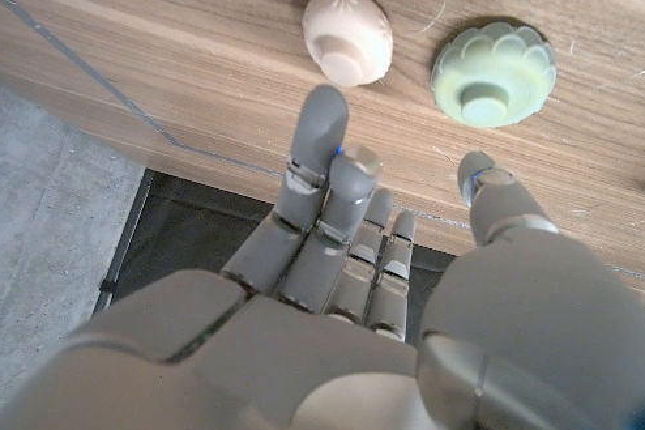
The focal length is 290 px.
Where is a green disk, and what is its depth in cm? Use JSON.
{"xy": [492, 68], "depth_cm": 14.6}
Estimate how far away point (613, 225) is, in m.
0.326
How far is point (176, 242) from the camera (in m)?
0.689
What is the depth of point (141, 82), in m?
0.293
